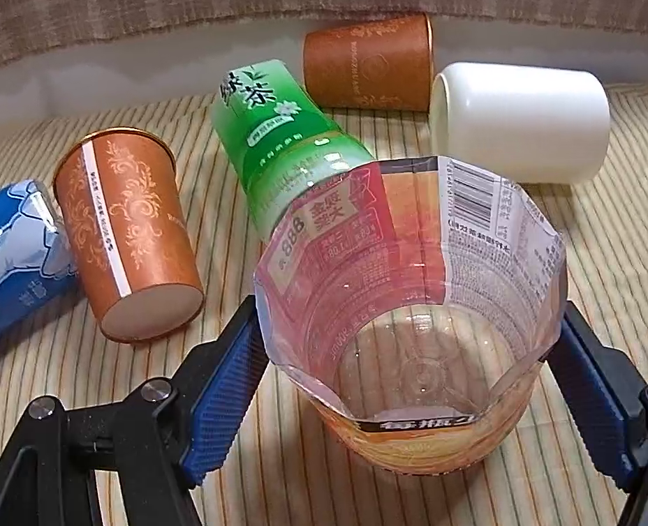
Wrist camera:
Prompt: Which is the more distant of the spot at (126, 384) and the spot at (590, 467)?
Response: the spot at (126, 384)

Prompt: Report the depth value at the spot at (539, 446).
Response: 16.6 cm

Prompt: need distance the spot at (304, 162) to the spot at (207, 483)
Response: 14.9 cm

